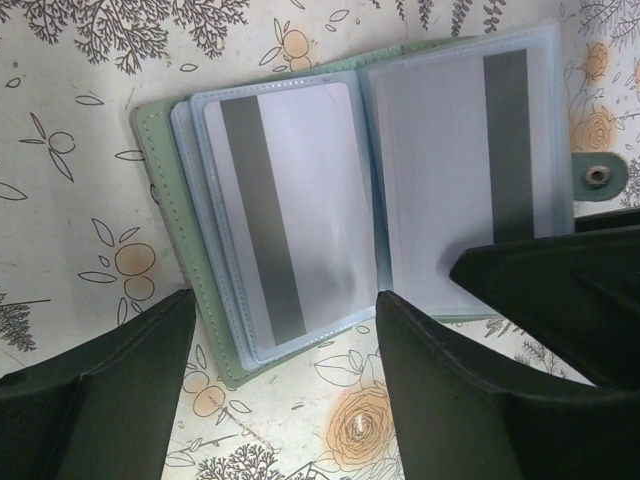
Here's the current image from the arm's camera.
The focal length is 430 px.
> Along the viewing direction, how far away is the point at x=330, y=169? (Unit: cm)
15.6 centimeters
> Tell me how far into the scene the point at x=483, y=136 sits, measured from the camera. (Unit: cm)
14.9 centimeters
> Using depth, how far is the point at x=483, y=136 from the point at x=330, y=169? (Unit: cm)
5.3 centimeters
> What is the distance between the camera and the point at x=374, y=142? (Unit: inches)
6.4 inches
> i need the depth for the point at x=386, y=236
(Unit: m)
0.171 meters
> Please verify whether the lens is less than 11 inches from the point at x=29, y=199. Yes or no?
Yes
